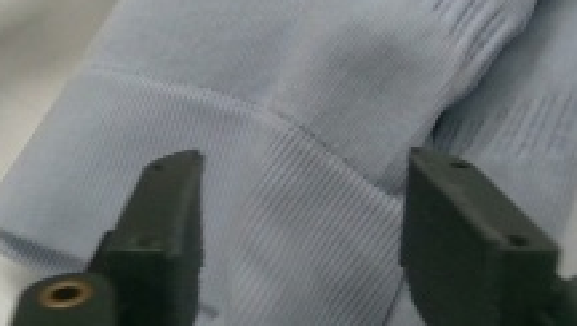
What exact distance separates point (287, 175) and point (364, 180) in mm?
20

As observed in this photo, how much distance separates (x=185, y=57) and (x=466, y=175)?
101 mm

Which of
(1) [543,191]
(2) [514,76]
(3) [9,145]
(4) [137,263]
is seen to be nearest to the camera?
(4) [137,263]

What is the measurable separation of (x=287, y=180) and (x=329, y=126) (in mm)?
18

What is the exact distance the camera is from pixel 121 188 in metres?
0.17

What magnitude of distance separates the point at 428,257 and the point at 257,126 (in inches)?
2.94

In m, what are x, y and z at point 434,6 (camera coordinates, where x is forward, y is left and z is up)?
(0.153, -0.037, 0.041)

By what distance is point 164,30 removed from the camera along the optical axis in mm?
173

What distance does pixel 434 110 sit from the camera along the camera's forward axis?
0.473 feet

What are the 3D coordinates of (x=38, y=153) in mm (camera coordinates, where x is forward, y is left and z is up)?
(177, 78, 3)

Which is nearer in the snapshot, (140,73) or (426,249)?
(426,249)

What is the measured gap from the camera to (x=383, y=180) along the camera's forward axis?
14.2 centimetres

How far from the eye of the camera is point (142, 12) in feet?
0.58

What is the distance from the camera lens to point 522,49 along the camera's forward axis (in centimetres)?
16.1

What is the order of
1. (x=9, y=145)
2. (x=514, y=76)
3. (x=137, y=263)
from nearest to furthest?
(x=137, y=263) → (x=514, y=76) → (x=9, y=145)

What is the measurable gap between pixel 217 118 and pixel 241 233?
0.115ft

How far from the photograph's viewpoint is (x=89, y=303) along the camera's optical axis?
0.07 meters

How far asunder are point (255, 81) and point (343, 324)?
6.9 centimetres

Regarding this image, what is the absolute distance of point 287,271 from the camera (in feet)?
0.47

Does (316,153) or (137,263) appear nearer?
(137,263)

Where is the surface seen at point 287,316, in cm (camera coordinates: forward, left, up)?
(14.2, 0.1, -3.7)

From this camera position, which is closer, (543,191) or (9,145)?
(543,191)

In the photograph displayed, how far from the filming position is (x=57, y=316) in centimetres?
6.2
